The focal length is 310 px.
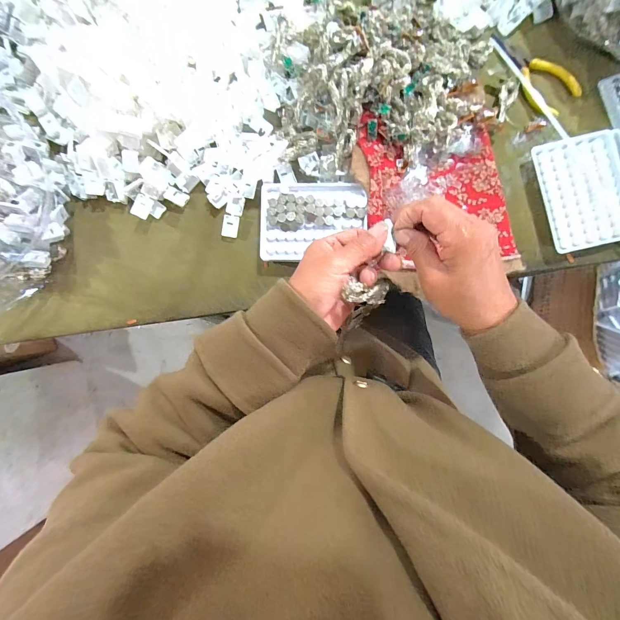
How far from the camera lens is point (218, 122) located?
15.19 inches

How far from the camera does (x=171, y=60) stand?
37.5 cm

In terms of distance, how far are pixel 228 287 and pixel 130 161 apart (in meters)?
0.196

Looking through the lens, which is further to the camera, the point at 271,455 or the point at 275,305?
the point at 275,305

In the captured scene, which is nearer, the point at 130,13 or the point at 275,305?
the point at 275,305

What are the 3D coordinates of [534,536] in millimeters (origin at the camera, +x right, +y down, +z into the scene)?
(123, 125, 169)

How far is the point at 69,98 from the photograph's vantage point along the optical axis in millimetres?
392

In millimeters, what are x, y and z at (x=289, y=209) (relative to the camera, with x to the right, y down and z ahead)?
(-25, -123, 375)

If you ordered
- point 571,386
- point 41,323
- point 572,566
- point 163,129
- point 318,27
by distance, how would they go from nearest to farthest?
point 572,566, point 571,386, point 318,27, point 163,129, point 41,323

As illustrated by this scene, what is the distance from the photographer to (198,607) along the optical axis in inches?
5.48

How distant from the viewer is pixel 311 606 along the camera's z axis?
0.126 metres

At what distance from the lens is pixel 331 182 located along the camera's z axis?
39.1 cm

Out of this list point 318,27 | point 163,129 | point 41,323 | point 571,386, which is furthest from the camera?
point 41,323

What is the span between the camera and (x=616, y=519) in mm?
214

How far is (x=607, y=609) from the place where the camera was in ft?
0.470

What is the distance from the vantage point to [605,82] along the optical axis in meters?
0.368

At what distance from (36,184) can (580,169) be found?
659mm

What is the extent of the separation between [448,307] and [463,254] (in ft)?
0.147

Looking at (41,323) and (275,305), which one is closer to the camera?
(275,305)

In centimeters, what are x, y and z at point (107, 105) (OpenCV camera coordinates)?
(-24.4, -24.6, 37.0)

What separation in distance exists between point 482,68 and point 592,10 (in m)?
0.107

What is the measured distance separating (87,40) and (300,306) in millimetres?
430

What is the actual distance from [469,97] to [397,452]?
401mm
